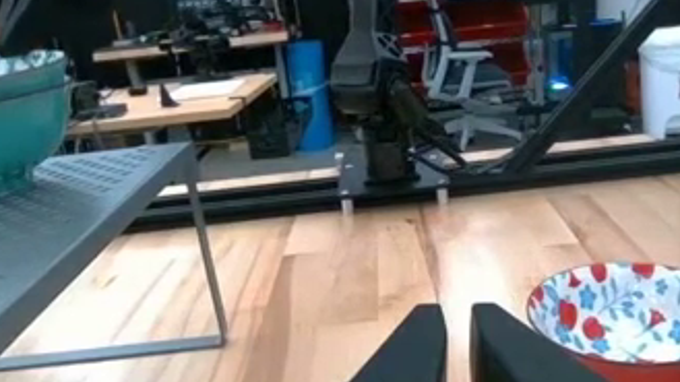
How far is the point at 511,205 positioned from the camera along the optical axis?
2.310ft

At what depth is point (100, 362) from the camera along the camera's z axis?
0.51m

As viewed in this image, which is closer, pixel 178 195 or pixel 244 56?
pixel 178 195

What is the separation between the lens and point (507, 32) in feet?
14.18

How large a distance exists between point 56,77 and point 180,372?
0.22m

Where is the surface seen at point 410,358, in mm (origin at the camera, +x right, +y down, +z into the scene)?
(9, 21, 82)

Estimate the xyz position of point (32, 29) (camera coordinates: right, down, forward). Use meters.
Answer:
(-0.192, -0.100, 0.442)

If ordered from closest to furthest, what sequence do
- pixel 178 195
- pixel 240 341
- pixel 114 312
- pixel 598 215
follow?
pixel 240 341 < pixel 114 312 < pixel 598 215 < pixel 178 195

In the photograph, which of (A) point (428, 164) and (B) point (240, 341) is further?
(A) point (428, 164)

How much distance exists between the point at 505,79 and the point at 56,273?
397.7 cm

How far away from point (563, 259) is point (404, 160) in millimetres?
253

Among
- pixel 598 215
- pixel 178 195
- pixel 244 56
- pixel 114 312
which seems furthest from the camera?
pixel 244 56

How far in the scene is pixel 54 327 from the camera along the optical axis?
1.901 feet

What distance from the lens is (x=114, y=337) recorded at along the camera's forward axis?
54.8 centimetres

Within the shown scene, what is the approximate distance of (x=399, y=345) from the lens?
8.7 cm

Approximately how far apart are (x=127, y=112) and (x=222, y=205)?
56.27 inches

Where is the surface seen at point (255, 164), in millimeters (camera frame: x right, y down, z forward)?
(-285, -89, 2341)

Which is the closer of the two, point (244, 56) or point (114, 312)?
point (114, 312)

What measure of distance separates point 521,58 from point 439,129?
3.72 metres

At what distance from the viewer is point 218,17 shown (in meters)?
4.79

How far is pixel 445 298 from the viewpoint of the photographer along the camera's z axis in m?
0.53

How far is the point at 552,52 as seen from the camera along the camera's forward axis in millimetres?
4205

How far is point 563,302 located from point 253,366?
219 millimetres
